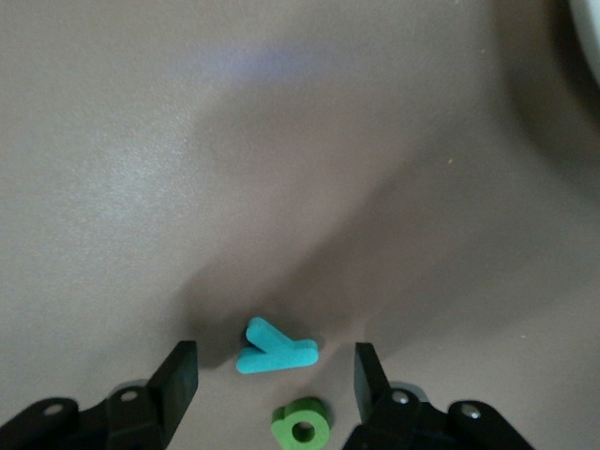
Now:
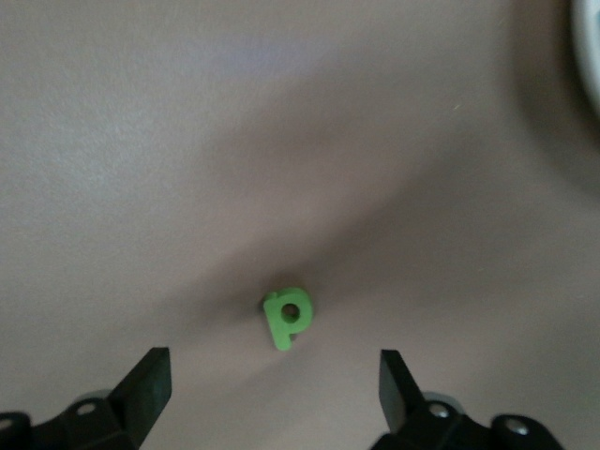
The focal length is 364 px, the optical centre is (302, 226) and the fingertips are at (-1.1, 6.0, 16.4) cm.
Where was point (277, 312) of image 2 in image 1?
[288, 431]
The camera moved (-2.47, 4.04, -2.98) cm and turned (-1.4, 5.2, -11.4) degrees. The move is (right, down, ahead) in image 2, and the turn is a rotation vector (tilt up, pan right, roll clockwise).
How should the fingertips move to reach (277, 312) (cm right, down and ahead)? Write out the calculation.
Match in image 1: (288, 431)
Lens distortion: small
Corrected for the turn = (288, 431) rotated by (1.4, -5.2, 11.4) degrees = (216, 412)
Shift in y = 412 - 312 = 100 px
Pixels from centre = 412 - 226 = 186 px
Depth = (focal length * move down - pixels from centre * move ahead) / shift = (364 * 4.04 - 186 * (-2.98)) / 100 = (1470.56 - (-554.28)) / 100 = 2024.84 / 100 = 20.2 cm
Right of the camera = (x - centre x) * depth / focal length = (277 - 302) * 20.2 / 364 = -1.4 cm
Down from the camera = (y - centre y) * depth / focal length = (312 - 226) * 20.2 / 364 = 4.8 cm
Offset = (right, down, depth) - fingertips = (-1.4, 4.8, 20.2) - (-1.1, 6.0, 16.4) = (-0.3, -1.2, 3.8) cm
Between the fingers? no
